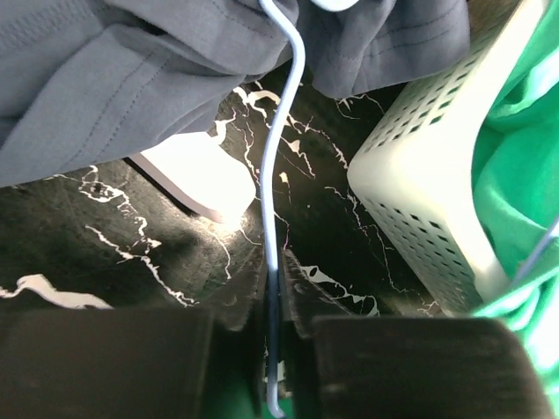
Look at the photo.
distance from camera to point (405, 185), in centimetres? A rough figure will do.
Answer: about 16 centimetres
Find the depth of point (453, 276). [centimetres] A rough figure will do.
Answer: about 20 centimetres
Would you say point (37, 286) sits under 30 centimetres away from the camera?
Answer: yes
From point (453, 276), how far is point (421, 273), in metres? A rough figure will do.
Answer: about 0.06 metres
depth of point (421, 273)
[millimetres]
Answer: about 254 millimetres
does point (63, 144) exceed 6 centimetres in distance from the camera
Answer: yes
